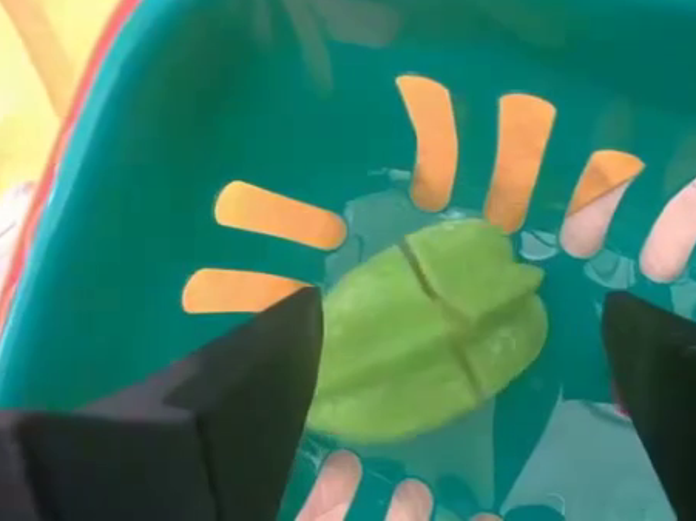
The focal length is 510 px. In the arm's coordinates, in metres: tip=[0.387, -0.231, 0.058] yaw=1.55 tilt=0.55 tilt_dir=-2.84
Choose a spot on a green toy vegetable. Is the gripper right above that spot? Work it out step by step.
Green toy vegetable: pixel (432, 330)
Where the gripper would land: (476, 327)
Gap right in the image: about -0.013 m
Gap up in the image: about -0.001 m
Image right, in the arm's axes = (cos(yaw), sin(yaw)) = (cos(1.55), sin(1.55)) = (0.021, 1.000)
Image up, in the arm's axes = (-sin(yaw), cos(yaw)) = (-1.000, 0.021)
Move = gap right * image right + gap up * image up = -0.013 * (0.021, 1.000) + (-0.001) * (-1.000, 0.021) = (0.001, -0.013) m
Goal = tip + move = (0.387, -0.231) + (0.001, -0.013) = (0.388, -0.244) m
Length of the move = sqrt(0.001^2 + (-0.013)^2) = 0.013 m
Lined up (within 0.02 m)? 0.013 < 0.02, so yes
